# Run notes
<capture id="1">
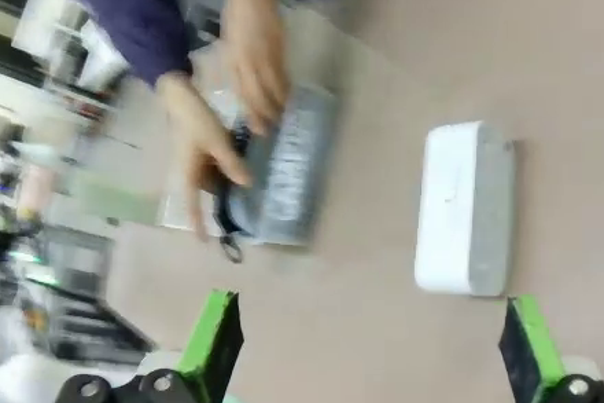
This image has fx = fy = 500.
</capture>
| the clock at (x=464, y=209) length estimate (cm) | 13.6 |
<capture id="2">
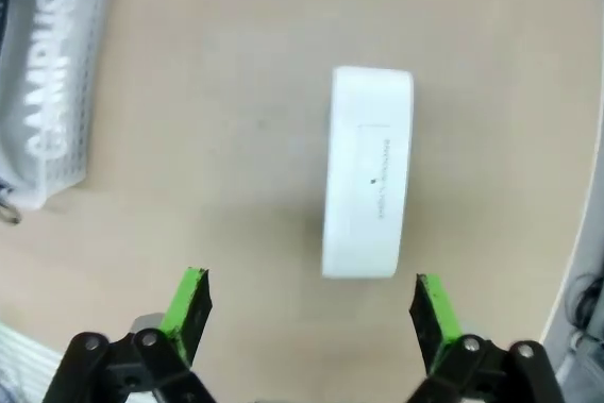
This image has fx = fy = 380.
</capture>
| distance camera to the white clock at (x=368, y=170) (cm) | 23.3 |
